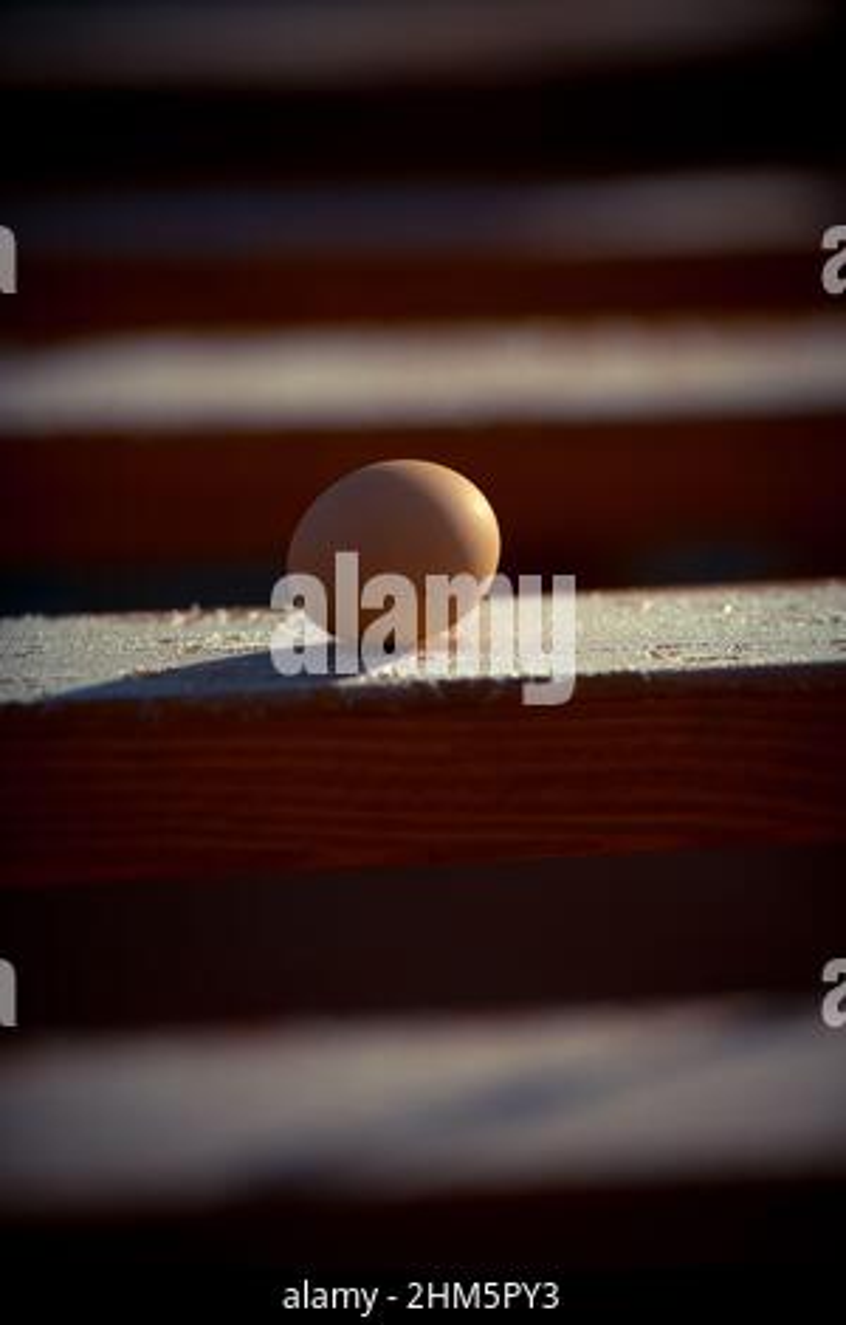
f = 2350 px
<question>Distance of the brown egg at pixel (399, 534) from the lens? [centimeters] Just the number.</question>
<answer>59.7</answer>
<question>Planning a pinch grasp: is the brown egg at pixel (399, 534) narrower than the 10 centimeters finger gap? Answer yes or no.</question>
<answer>yes</answer>
